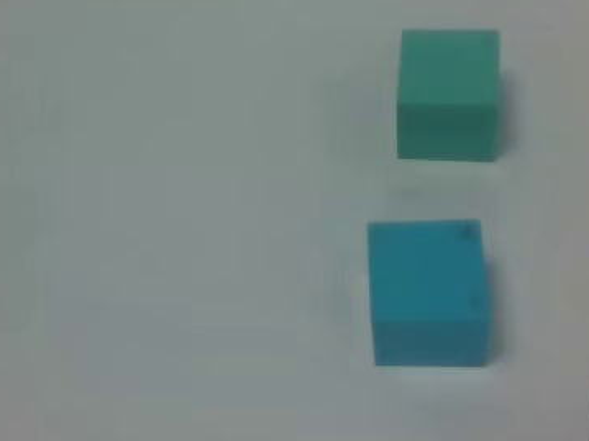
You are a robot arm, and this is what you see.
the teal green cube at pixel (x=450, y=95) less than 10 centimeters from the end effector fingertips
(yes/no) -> no
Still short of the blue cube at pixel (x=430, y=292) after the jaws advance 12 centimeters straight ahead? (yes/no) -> yes
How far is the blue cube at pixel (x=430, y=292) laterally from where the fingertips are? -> About 8.6 centimeters to the right, I think.
